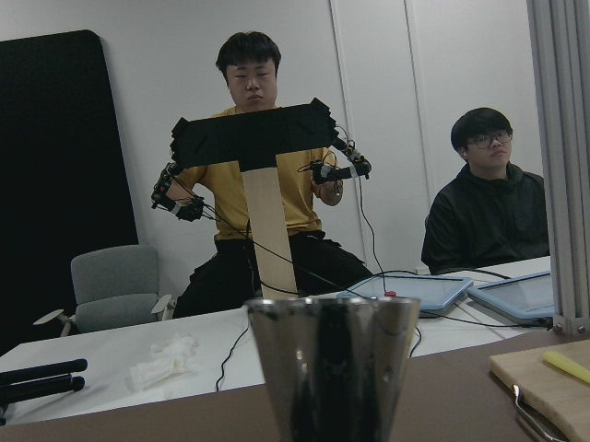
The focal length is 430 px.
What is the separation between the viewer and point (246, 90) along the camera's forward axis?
4.650ft

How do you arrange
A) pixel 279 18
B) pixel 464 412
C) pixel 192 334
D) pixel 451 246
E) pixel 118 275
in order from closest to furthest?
pixel 464 412
pixel 192 334
pixel 451 246
pixel 118 275
pixel 279 18

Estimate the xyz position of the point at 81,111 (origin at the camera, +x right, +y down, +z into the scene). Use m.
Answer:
(-1.101, -0.575, 2.204)

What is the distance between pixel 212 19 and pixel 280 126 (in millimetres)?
1510

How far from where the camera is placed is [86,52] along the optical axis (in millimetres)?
2196

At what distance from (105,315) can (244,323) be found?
1.24 meters

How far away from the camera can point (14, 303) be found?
221.8 cm

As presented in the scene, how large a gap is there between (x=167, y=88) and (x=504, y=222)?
178.9cm

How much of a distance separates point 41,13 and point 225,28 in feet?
3.11

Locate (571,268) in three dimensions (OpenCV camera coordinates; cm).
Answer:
(35.1, 5.7, 54.4)

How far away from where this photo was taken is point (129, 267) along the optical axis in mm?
2143

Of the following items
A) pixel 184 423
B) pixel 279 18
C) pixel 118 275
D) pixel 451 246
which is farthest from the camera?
pixel 279 18

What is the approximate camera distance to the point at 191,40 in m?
2.30

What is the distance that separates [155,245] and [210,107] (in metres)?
0.82

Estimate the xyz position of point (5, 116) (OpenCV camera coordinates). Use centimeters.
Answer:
(-147.0, -54.2, 215.9)

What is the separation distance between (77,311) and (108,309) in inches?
6.02

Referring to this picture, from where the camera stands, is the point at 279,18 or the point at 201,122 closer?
the point at 201,122

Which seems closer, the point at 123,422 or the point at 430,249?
the point at 123,422

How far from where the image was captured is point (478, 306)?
0.99 m

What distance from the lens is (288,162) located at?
1.56 meters

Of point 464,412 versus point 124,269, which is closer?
point 464,412

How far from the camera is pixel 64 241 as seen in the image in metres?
2.23

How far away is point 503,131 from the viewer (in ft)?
4.92
